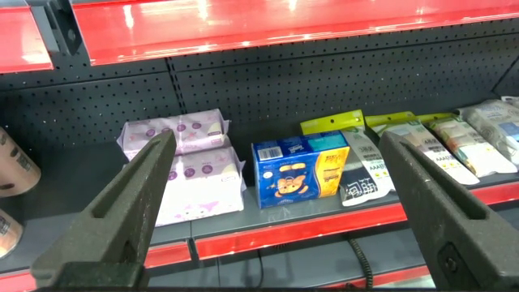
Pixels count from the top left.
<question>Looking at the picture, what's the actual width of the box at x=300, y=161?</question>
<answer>161 millimetres or so.</answer>
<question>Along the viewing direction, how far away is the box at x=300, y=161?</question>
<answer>Maybe 450 millimetres.</answer>
